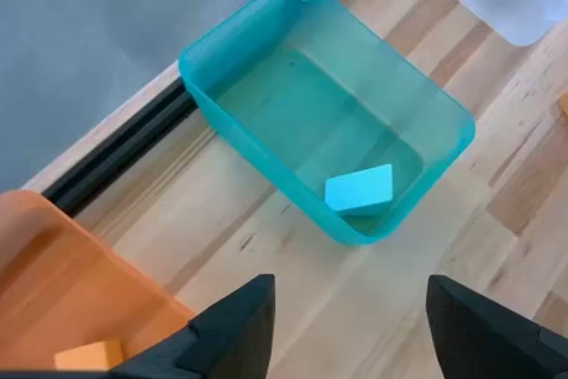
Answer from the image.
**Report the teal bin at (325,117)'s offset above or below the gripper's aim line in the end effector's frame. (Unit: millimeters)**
Up by 26 millimeters

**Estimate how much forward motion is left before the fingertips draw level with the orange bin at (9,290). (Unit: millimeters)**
143 millimeters

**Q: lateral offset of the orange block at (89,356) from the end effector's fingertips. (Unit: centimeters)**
Left by 15.2 centimeters

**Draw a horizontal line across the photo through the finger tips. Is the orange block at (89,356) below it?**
Yes

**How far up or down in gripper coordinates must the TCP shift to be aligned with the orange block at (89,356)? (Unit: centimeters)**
Down by 10.3 centimeters

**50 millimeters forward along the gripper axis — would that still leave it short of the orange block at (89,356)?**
Yes

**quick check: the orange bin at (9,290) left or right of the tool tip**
Left

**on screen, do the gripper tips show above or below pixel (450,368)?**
Above

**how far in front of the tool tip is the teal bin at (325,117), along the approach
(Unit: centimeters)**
25.2 centimeters

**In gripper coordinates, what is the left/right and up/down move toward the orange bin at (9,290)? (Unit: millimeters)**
Left by 225 millimeters, down by 79 millimeters

